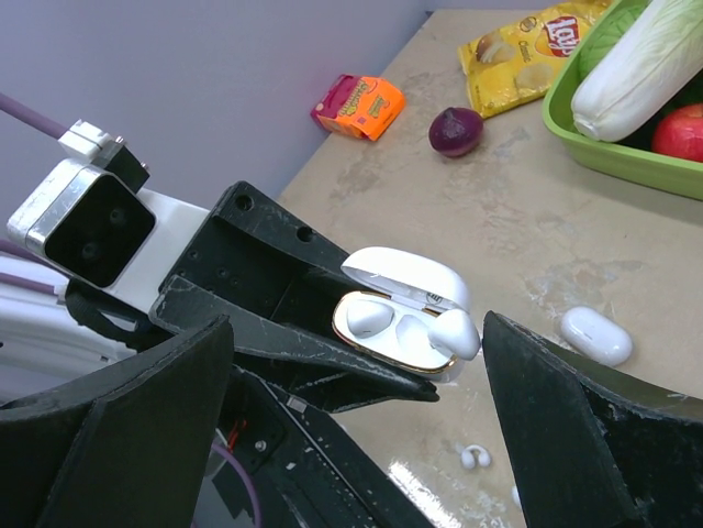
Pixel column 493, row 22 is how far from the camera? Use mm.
746 millimetres.
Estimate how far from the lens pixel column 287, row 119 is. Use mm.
799 millimetres.
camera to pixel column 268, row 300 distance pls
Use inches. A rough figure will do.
8 inches.
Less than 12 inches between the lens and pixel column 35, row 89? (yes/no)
No.
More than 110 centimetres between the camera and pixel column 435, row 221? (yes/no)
No.
